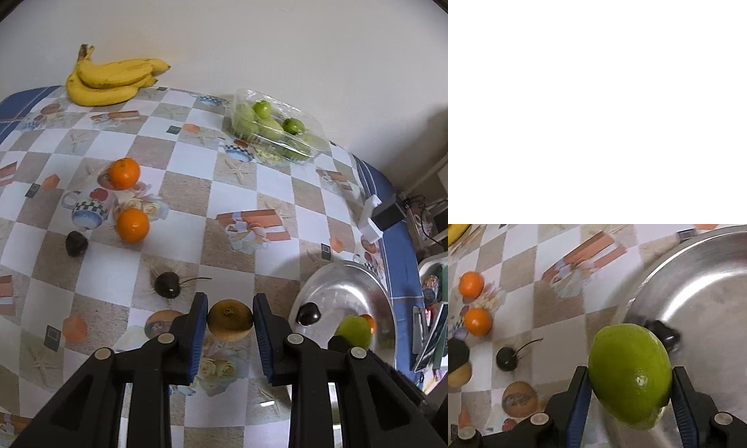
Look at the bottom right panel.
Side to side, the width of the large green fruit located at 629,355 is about thirty-eight millimetres.
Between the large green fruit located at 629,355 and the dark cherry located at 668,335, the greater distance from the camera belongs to the dark cherry.
